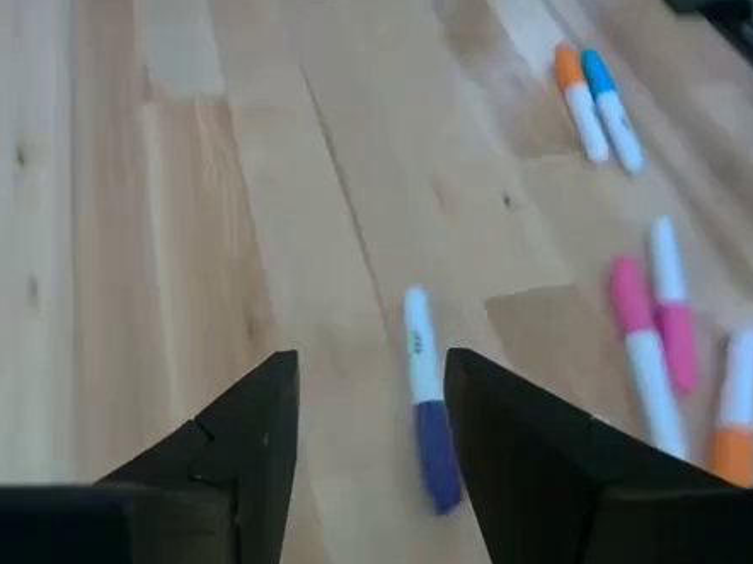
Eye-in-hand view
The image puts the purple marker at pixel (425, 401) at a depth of 20.0 cm.
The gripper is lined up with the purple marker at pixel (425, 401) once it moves 2.5 cm to the right and 5.4 cm down.
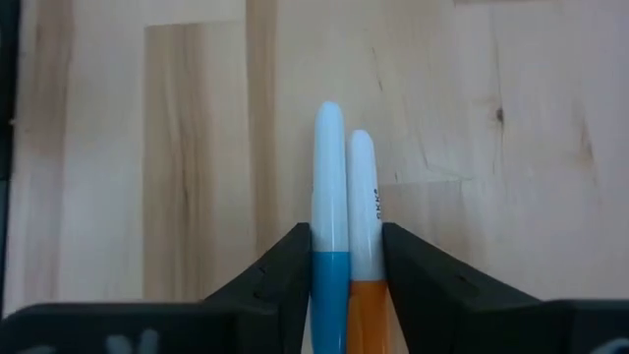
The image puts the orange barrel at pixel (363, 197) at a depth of 10.3 cm.
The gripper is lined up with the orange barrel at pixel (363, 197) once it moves 0.5 cm to the right and 1.4 cm up.
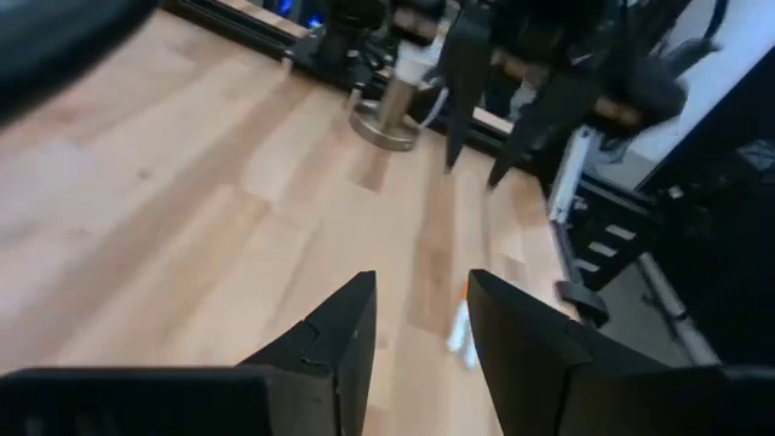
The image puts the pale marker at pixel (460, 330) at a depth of 32.3 cm.
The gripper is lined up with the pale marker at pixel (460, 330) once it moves 4.7 cm to the right and 13.9 cm down.
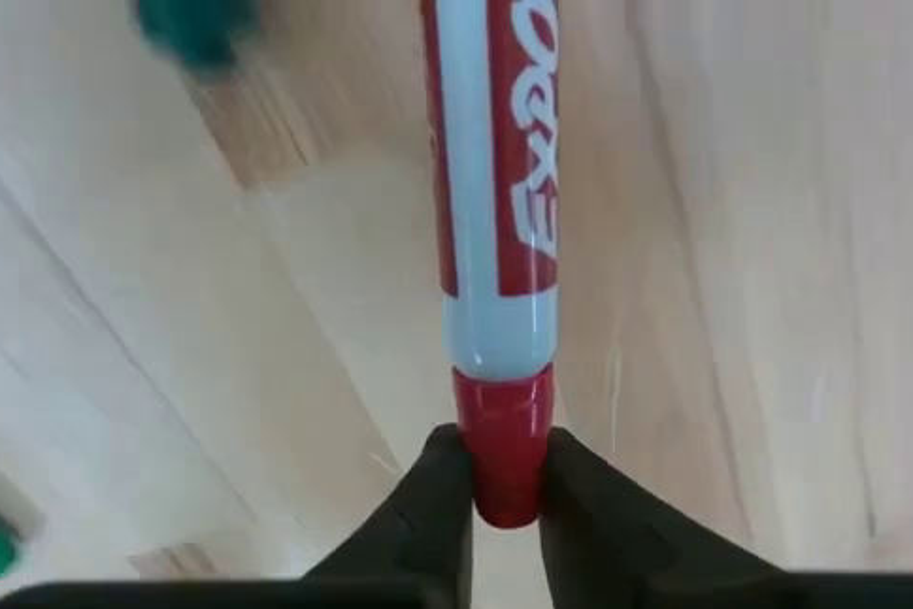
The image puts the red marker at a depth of 8.1 cm.
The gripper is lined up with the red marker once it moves 0.4 cm to the left and 3.9 cm up.
